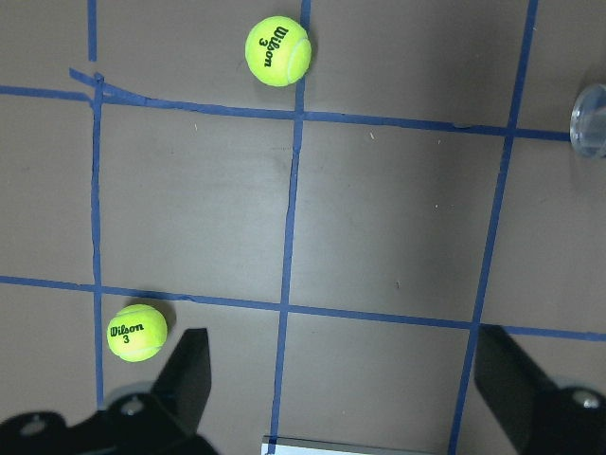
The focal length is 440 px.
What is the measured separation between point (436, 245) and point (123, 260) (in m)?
0.385

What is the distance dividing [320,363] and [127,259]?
278 millimetres

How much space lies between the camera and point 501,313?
547 millimetres

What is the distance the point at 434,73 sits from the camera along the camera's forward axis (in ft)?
1.596

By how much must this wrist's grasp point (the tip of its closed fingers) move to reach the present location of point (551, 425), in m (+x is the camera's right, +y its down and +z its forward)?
(0.038, 0.002, -0.069)

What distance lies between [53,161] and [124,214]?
0.103 m

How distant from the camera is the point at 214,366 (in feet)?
1.911

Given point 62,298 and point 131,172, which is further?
point 62,298

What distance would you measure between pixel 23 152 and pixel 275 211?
310mm

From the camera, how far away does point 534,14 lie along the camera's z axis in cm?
46.8

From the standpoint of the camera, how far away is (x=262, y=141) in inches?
20.16

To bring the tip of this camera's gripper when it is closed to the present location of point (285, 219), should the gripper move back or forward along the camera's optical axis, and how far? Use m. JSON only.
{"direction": "forward", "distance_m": 0.373}

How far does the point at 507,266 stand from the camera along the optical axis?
1.748 feet

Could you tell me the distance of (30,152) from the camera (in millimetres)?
527

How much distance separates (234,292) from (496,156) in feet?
1.153

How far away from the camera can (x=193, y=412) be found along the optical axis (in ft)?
0.405

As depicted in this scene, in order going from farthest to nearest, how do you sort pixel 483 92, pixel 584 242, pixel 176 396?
pixel 584 242
pixel 483 92
pixel 176 396

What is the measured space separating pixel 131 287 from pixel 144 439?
1.696ft

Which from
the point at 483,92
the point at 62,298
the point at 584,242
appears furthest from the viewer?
the point at 62,298

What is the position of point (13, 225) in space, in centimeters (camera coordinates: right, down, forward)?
(-37.0, -0.1, 55.0)

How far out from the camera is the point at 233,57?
1.614ft

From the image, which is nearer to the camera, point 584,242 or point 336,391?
point 584,242

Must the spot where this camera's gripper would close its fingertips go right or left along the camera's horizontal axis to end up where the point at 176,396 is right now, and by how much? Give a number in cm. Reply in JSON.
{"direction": "left", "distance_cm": 4.5}

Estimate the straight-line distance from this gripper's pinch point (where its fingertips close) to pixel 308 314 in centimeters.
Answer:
40.7

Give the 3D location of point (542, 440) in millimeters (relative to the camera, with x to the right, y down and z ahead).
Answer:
(42, 39, 80)

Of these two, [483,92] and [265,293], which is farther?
[265,293]

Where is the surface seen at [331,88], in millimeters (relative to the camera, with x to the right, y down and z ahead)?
(24, -154, 495)
